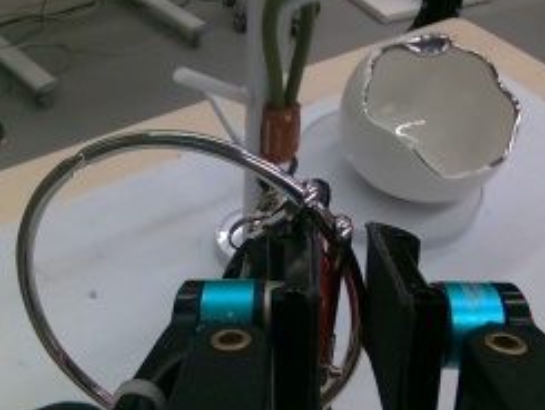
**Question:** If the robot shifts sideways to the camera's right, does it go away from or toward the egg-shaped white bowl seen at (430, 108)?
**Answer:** toward

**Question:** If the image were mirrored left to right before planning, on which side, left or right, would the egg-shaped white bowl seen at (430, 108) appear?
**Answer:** left

